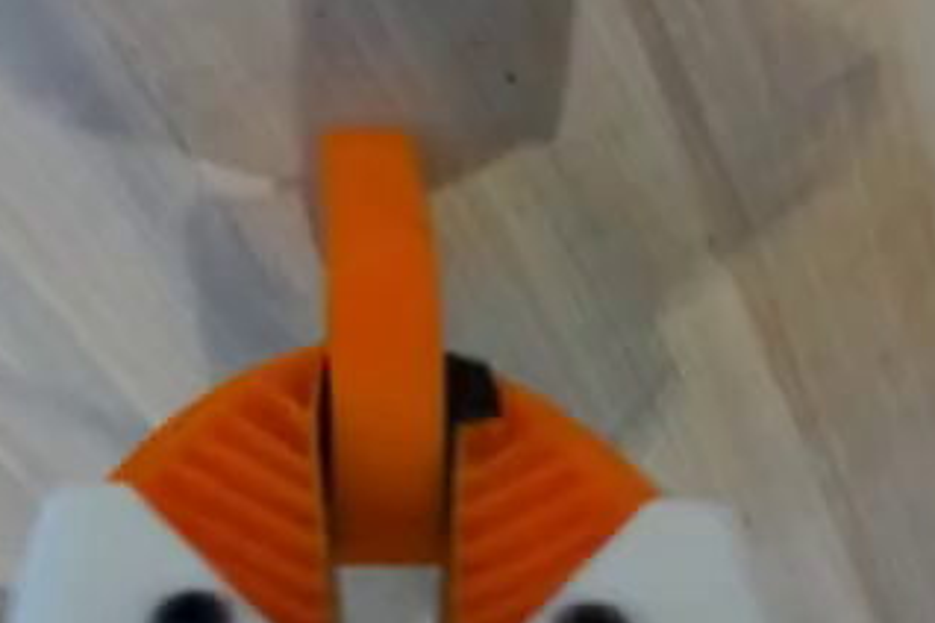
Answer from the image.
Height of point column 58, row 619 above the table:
138 mm
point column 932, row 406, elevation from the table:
0 mm
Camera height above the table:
212 mm
